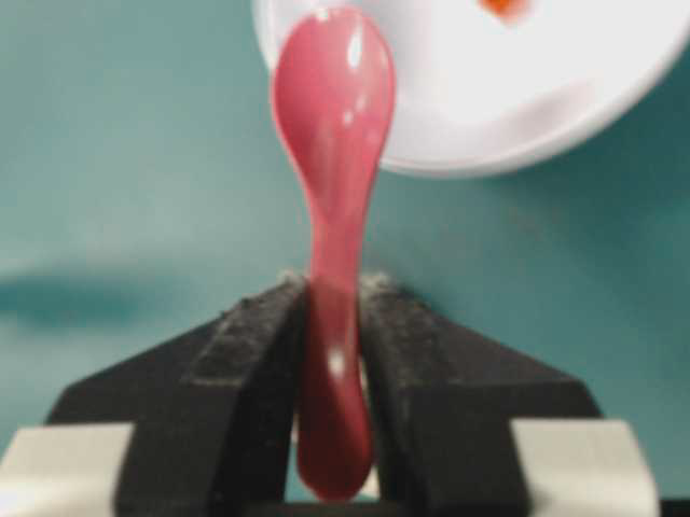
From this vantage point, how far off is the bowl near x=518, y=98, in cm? 28.0 cm
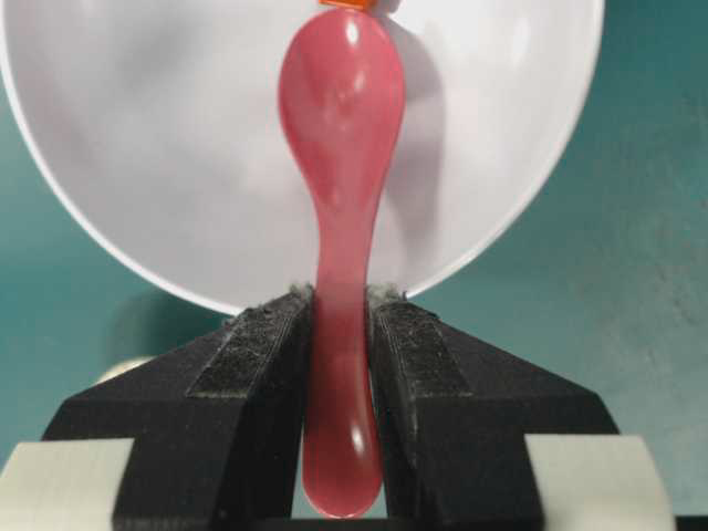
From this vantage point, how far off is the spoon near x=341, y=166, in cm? 15.4 cm
